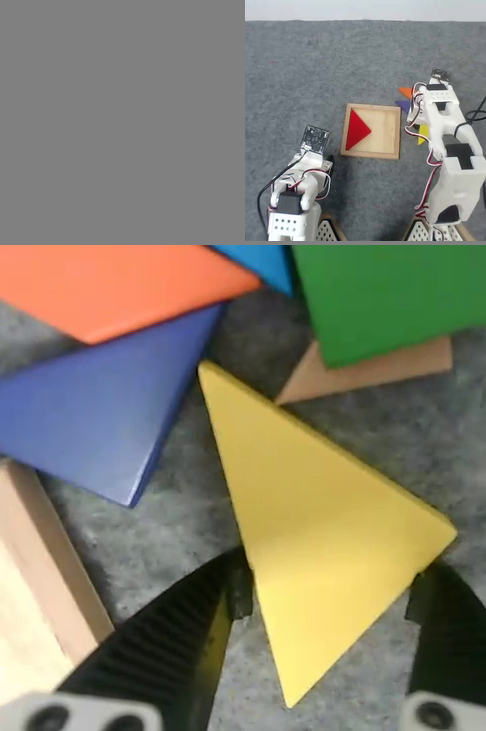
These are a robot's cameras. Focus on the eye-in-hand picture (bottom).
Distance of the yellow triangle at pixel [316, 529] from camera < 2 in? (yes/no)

No.

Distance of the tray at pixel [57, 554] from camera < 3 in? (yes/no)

No.

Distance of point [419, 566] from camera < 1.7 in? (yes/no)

No.

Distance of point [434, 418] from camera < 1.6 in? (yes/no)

No.

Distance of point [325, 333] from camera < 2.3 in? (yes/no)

No.

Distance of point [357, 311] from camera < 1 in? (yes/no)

No.

